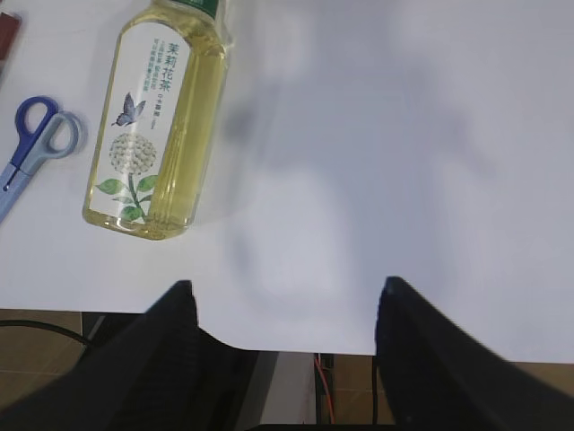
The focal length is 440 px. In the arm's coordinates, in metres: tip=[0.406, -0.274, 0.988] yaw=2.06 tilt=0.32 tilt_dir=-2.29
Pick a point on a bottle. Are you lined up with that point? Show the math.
Bottle: at (170, 65)
Where the gripper would land: (311, 199)
Offset right in the picture: about -0.081 m
Offset up in the picture: about 0.085 m
Picture right, in the arm's axes = (cos(yaw), sin(yaw)) = (cos(2.06), sin(2.06)) = (-0.470, 0.883)
Picture up, in the arm's axes = (-sin(yaw), cos(yaw)) = (-0.883, -0.470)
Move = offset right * picture right + offset up * picture up = -0.081 * (-0.470, 0.883) + 0.085 * (-0.883, -0.470) = (-0.037, -0.111) m
Goal = tip + move = (0.406, -0.274) + (-0.037, -0.111) = (0.369, -0.385) m
Length of the move = sqrt((-0.037)^2 + (-0.111)^2) = 0.117 m
Lined up (within 0.02 m)? 0.117 >= 0.02, so no
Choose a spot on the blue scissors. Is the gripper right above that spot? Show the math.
Blue scissors: at (37, 148)
Where the gripper would land: (311, 199)
Offset right in the picture: about -0.202 m
Offset up in the picture: about 0.035 m
Picture right, in the arm's axes = (cos(yaw), sin(yaw)) = (cos(2.06), sin(2.06)) = (-0.470, 0.883)
Picture up, in the arm's axes = (-sin(yaw), cos(yaw)) = (-0.883, -0.470)
Move = offset right * picture right + offset up * picture up = -0.202 * (-0.470, 0.883) + 0.035 * (-0.883, -0.470) = (0.064, -0.195) m
Goal = tip + move = (0.406, -0.274) + (0.064, -0.195) = (0.470, -0.469) m
Length of the move = sqrt(0.064^2 + (-0.195)^2) = 0.205 m
Lined up (within 0.02 m)? 0.205 >= 0.02, so no
